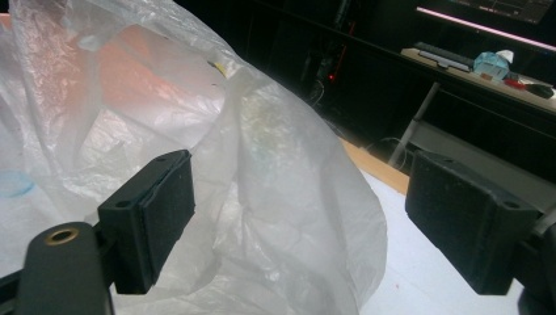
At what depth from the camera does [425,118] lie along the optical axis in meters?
1.553

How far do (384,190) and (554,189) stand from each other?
56.35 inches

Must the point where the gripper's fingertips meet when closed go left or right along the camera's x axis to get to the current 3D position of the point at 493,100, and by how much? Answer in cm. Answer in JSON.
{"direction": "right", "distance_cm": 68.2}

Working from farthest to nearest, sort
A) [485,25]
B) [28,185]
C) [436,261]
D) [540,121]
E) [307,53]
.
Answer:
[307,53] > [485,25] > [540,121] > [436,261] > [28,185]

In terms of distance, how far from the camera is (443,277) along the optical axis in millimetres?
322

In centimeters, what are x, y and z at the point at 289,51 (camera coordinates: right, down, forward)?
(6.9, -60.2, 161.0)

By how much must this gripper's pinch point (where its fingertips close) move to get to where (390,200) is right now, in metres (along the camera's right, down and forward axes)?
(0.158, 0.054, 0.307)

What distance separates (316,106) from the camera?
6.734 feet

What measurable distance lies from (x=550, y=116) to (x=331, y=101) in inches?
53.66

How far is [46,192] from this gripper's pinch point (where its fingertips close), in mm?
295

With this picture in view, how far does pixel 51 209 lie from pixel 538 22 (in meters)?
1.682

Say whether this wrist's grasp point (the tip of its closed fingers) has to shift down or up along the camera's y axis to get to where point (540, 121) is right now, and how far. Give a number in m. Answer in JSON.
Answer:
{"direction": "up", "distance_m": 0.118}

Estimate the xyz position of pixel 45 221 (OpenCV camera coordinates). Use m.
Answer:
(-0.218, 0.059, 0.265)

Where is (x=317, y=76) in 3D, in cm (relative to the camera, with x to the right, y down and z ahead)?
(28.9, -57.2, 199.9)

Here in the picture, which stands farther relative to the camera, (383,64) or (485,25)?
(383,64)

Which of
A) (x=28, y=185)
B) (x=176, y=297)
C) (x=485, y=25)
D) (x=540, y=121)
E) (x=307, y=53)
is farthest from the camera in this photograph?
(x=307, y=53)

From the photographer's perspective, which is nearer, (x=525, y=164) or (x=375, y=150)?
(x=525, y=164)

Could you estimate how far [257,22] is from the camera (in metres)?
1.436

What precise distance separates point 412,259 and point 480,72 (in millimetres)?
1084

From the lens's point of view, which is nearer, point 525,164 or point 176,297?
point 176,297

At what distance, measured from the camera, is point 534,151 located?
1.335 meters

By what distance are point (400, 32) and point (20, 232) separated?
201.7 centimetres

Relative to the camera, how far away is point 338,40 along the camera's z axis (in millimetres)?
1140

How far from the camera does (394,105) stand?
1728 mm

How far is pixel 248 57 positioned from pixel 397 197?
1.297 m

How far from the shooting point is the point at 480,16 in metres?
1.265

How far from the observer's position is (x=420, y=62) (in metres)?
1.040
